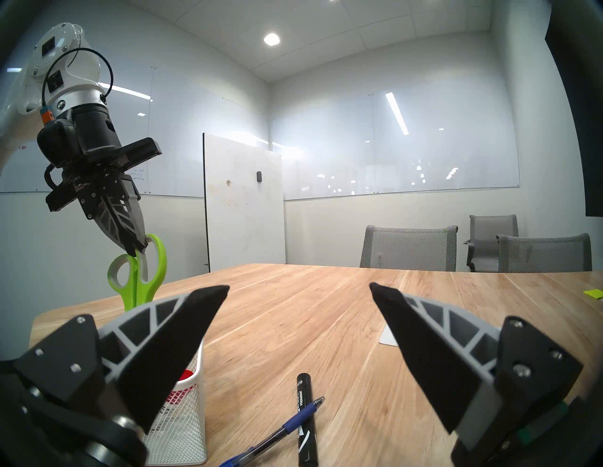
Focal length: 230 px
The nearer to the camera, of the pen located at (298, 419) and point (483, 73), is the pen located at (298, 419).
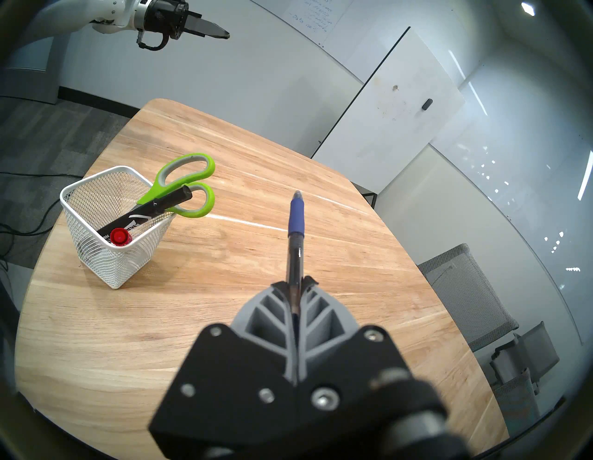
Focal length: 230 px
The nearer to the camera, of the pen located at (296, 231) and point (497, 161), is the pen located at (296, 231).
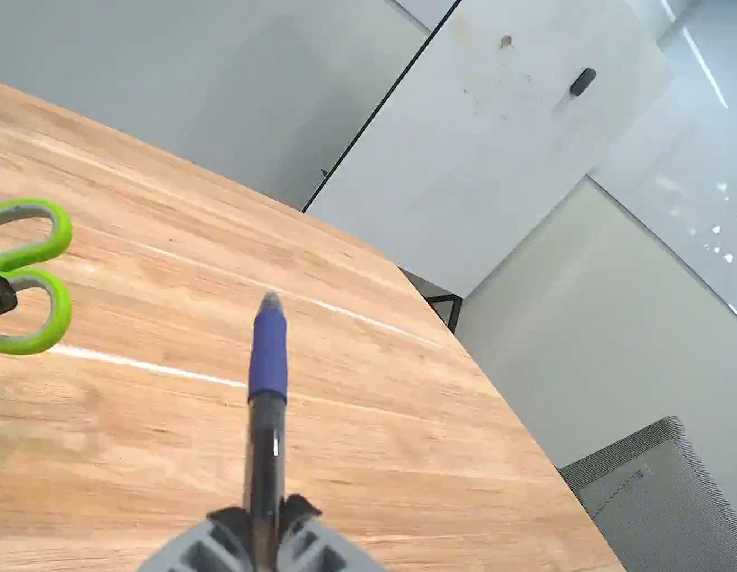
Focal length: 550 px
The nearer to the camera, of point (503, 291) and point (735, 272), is point (735, 272).
